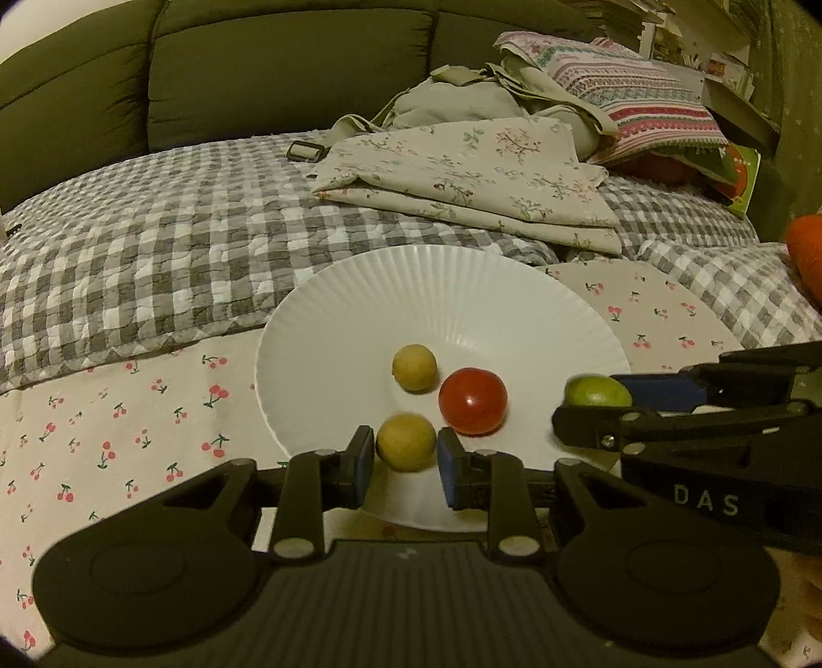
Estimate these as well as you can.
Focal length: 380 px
Edge to edge, the small matte yellow fruit at pixel [414, 368] spans 2.7 cm.
The range from the camera to the cherry-printed cloth at pixel [129, 411] is 20.2 cm.
When the small matte yellow fruit at pixel [414, 368] and the beige bag at pixel [463, 98] are compared by camera distance, the farther is the beige bag.
Of the striped pillow at pixel [632, 103] and the puckered grey-checked quilt at pixel [154, 247], the more distant from the viewpoint is the striped pillow.
The image puts the dark green headboard at pixel [257, 67] at a depth of 53.5 cm.
